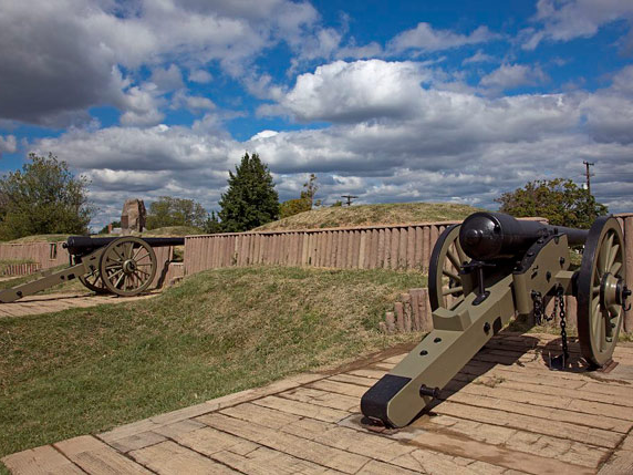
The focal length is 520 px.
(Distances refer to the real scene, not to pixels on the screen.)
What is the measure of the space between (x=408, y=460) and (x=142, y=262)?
14363 millimetres

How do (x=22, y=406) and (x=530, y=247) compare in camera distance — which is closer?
(x=530, y=247)

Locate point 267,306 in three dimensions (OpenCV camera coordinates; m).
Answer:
(-0.87, 1.21, 9.13)

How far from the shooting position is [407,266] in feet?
31.1

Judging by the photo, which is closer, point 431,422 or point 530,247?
point 431,422

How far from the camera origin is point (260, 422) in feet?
11.2

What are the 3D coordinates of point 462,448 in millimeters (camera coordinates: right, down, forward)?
(789, 1146, 2794)

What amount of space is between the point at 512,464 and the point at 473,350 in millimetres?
1133

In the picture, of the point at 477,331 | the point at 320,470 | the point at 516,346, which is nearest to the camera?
the point at 320,470

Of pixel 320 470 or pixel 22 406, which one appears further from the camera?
pixel 22 406

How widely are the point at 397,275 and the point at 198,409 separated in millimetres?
5724

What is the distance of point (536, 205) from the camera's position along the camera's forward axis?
25.6 m

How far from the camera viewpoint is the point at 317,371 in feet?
16.4

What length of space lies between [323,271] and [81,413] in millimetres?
5791

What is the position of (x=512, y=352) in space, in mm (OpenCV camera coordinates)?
(1910, 1119, 5007)

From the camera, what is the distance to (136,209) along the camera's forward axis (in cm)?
3120

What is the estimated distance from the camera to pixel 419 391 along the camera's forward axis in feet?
10.4

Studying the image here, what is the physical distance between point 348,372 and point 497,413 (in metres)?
1.66

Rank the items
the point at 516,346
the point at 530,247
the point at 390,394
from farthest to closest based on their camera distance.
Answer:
1. the point at 516,346
2. the point at 530,247
3. the point at 390,394

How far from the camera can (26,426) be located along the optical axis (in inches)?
214

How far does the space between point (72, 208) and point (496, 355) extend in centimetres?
4434

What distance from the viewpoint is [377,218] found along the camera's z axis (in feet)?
60.0

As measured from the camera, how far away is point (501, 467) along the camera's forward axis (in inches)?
99.8
